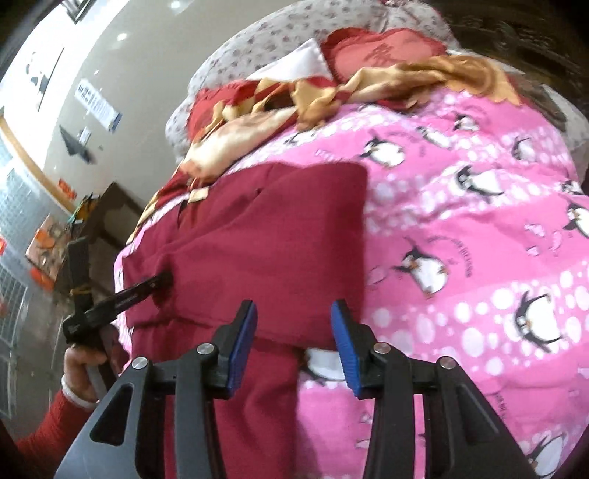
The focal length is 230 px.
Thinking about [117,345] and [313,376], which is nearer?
[313,376]

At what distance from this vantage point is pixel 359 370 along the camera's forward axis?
68 millimetres

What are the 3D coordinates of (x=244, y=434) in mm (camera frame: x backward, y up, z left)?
(-127, -143, 39)

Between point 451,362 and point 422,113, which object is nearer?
point 451,362

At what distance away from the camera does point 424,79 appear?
246 millimetres

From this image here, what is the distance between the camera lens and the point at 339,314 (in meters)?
0.101

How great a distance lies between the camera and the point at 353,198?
0.589ft

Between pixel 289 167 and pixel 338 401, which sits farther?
pixel 289 167

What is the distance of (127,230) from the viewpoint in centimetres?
177.2

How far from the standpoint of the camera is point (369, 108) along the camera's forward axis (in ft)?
0.909

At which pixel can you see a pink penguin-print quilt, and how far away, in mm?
(459, 220), 156 mm

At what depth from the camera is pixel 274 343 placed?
176mm

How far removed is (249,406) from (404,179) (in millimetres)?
243

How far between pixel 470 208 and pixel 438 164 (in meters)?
0.055

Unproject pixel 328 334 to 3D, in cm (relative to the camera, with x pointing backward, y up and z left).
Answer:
(-14.7, -6.0, -2.3)

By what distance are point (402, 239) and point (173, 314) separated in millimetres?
287

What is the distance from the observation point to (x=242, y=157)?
0.344 m

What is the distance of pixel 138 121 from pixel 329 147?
1.486 metres
